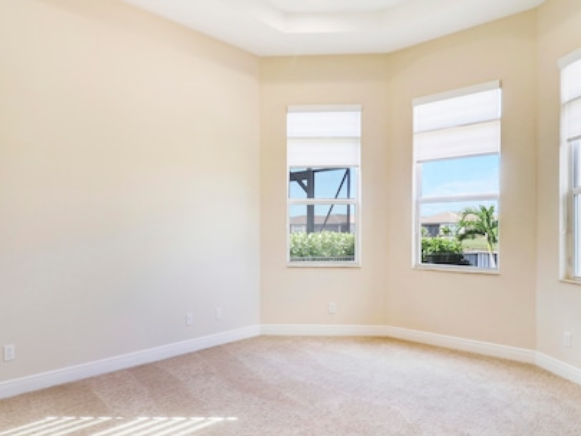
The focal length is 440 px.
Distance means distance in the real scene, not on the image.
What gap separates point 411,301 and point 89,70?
391 cm

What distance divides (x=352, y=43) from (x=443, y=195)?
1.85 metres

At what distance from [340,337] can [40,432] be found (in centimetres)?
324

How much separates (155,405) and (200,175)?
227 cm

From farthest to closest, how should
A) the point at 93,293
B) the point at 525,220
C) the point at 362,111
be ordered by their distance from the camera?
the point at 362,111 > the point at 525,220 > the point at 93,293

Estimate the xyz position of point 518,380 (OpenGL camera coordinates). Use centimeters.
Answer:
(181, -132, -378)

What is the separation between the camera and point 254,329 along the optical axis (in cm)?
489

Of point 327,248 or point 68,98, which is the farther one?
point 327,248

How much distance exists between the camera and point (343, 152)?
16.8 feet

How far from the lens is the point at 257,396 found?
3141 millimetres

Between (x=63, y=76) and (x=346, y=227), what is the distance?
10.7ft

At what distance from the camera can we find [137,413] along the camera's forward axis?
274 centimetres

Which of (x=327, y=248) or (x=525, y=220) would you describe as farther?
(x=327, y=248)

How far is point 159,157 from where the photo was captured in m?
4.00

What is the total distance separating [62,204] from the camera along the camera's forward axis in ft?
10.6

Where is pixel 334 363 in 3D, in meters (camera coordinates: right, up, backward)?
(0.38, -1.32, -3.99)

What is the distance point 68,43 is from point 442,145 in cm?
366

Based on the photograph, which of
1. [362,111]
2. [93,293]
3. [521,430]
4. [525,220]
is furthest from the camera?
[362,111]

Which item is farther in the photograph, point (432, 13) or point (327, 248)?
point (327, 248)

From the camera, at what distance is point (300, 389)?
331cm

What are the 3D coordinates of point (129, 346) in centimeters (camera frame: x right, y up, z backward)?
(-142, -114, -368)

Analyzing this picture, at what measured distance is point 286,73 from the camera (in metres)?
5.07

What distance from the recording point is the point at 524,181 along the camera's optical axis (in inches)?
171
